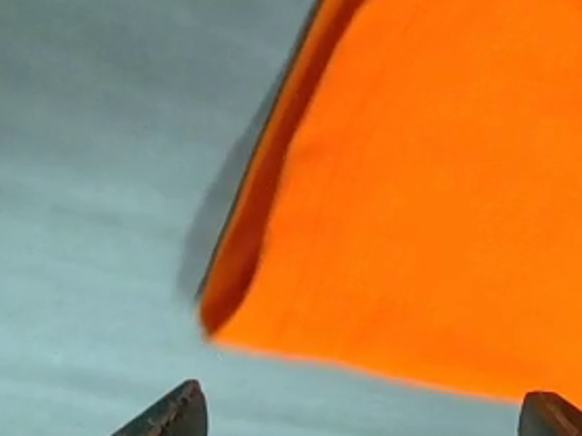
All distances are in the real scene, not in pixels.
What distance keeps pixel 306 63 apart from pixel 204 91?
0.026m

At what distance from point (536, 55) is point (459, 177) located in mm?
39

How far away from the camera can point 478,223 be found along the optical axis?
0.239 metres

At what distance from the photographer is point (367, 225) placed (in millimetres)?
229

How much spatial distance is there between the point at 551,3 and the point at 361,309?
0.326ft

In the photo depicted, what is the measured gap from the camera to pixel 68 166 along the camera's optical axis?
20.1 cm

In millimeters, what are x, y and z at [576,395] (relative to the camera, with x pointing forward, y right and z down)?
(280, 102, 63)

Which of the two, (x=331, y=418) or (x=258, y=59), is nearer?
(x=258, y=59)

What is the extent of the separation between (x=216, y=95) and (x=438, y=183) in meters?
0.067

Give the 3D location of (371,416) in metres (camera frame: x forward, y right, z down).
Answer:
(0.258, 0.026, 0.063)

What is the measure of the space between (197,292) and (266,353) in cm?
2.9

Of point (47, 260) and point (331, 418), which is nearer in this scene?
point (47, 260)

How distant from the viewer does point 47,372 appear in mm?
220

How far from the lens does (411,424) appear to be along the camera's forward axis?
264mm

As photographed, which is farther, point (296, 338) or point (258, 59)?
point (296, 338)

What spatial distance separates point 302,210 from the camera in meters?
0.222

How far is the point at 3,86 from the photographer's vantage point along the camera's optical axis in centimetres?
19.1

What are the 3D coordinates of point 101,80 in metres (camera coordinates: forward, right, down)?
(0.196, -0.042, -0.030)

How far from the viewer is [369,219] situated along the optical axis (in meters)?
0.228

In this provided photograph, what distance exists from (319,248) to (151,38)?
7.0 cm

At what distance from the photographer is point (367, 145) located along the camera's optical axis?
22.0cm
